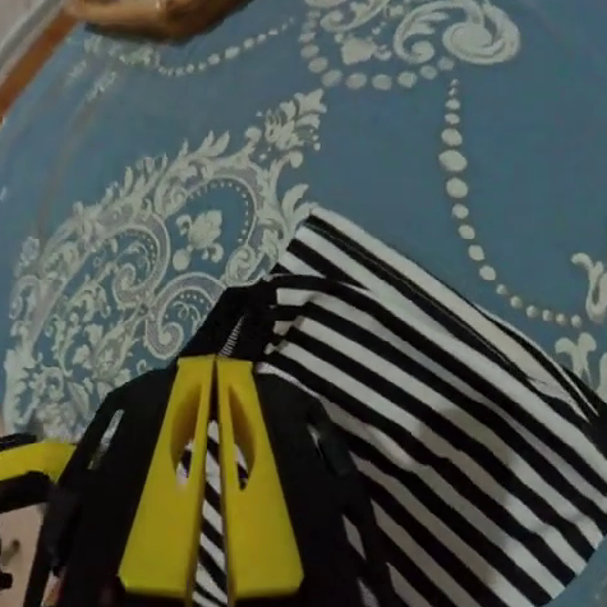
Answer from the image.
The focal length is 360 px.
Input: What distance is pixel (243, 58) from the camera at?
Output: Close to 37.9 centimetres.
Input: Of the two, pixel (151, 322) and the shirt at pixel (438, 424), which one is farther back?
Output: Pixel (151, 322) is more distant.
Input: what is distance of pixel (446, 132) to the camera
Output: Close to 29.0 centimetres.
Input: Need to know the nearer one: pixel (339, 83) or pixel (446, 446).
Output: Pixel (446, 446), I think.
